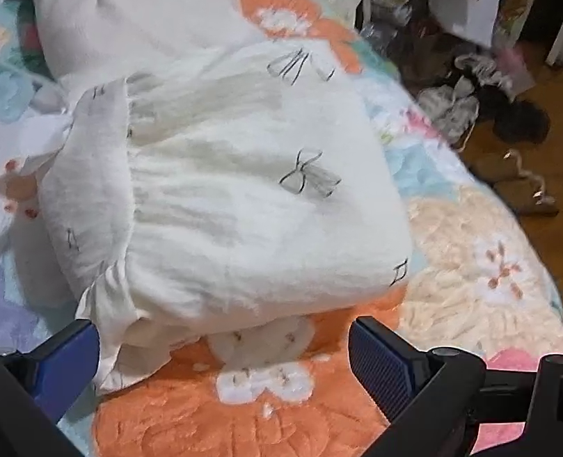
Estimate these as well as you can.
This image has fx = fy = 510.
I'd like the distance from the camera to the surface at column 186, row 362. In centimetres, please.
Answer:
24.8 centimetres
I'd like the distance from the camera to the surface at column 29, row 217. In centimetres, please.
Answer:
28.7 centimetres
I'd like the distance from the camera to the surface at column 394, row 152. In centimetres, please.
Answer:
37.9 centimetres
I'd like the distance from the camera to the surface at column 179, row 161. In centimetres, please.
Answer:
24.2 centimetres
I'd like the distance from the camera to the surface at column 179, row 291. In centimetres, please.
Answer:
20.6 centimetres
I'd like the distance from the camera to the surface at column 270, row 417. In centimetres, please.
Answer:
23.7 centimetres
